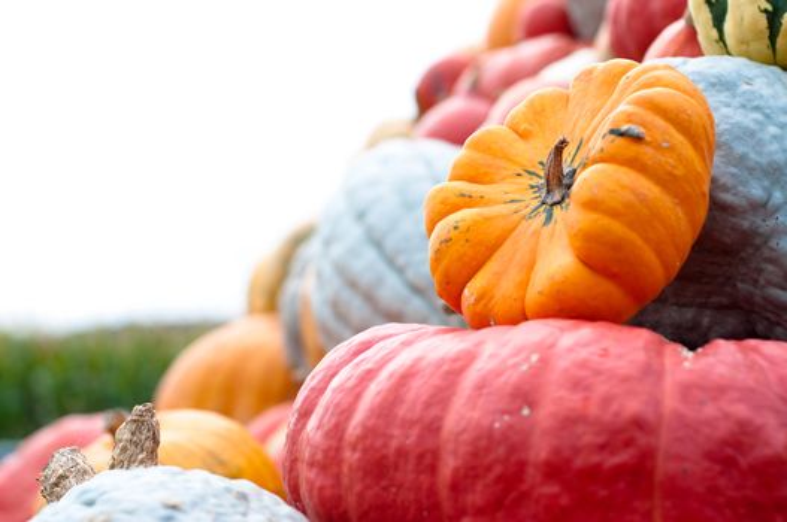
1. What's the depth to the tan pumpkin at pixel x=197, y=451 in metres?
1.61
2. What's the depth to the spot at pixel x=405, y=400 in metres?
1.26
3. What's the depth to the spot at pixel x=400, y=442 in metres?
1.25
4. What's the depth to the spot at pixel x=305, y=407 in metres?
1.34
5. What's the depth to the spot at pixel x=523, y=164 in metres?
1.37
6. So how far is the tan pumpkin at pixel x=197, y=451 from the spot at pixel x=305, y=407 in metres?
0.30
